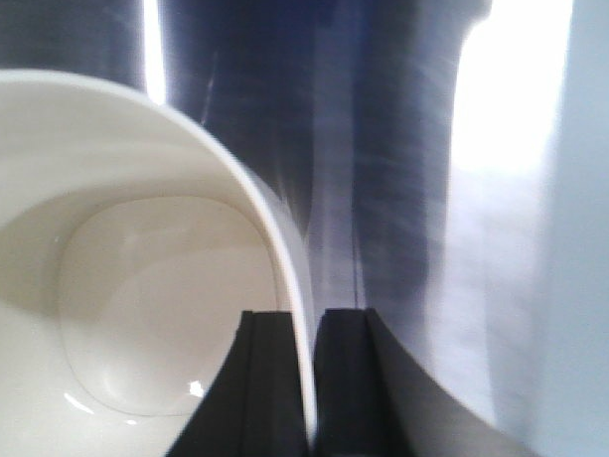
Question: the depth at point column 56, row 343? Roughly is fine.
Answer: That's 19cm.

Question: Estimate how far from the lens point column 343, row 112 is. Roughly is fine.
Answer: Approximately 25cm.

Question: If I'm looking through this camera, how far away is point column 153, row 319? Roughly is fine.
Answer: Depth: 19cm.

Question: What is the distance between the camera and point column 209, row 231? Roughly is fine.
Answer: 20cm.

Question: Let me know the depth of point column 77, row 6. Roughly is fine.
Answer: Roughly 26cm from the viewpoint.

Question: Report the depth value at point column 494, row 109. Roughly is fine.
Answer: Roughly 25cm from the viewpoint.

